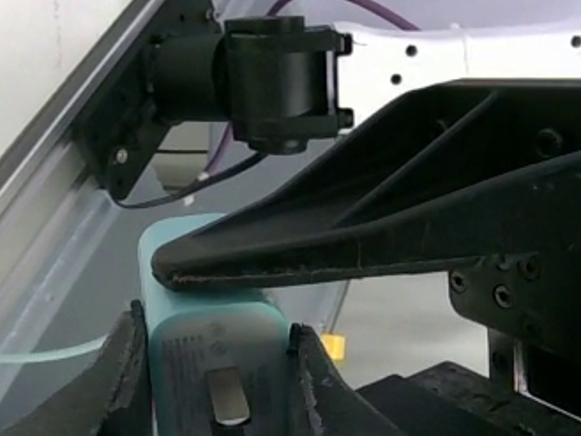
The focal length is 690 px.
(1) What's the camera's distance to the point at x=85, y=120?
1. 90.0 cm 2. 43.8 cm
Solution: 2. 43.8 cm
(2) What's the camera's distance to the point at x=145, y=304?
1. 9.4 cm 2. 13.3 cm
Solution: 2. 13.3 cm
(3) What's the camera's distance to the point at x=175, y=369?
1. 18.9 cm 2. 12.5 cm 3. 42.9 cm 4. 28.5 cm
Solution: 2. 12.5 cm
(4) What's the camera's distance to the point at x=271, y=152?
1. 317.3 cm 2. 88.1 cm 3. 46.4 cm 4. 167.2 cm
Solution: 3. 46.4 cm
